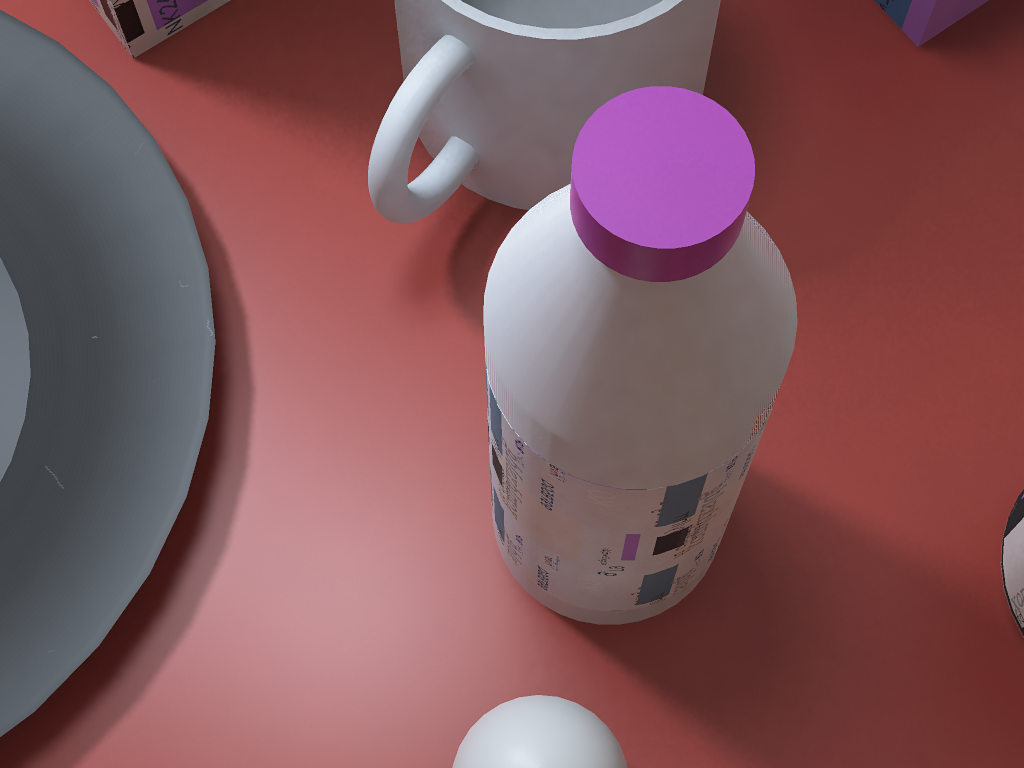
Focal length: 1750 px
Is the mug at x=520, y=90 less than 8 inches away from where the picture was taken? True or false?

false

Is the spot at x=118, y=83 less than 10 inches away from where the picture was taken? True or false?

false

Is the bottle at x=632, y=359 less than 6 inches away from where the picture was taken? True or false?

false

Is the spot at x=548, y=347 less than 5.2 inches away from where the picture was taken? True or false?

false

